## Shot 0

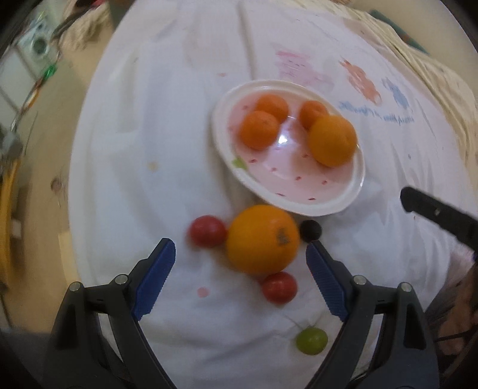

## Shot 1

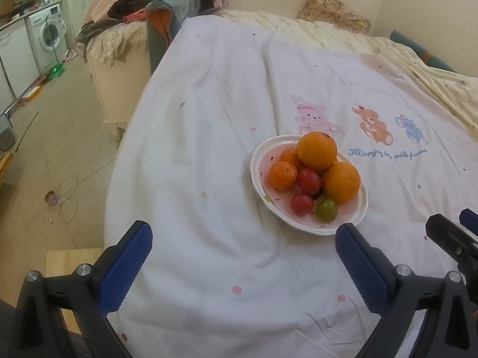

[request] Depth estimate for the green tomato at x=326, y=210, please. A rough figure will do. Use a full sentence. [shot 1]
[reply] The distance from the camera to the green tomato at x=326, y=210 is 29 centimetres.
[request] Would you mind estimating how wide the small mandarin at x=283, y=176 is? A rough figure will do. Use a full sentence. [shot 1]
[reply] In reality, the small mandarin at x=283, y=176 is 4 centimetres wide.
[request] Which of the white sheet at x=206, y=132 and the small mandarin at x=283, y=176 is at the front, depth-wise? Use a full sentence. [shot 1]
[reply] Checking the white sheet at x=206, y=132 against the small mandarin at x=283, y=176, the one with less depth is the small mandarin.
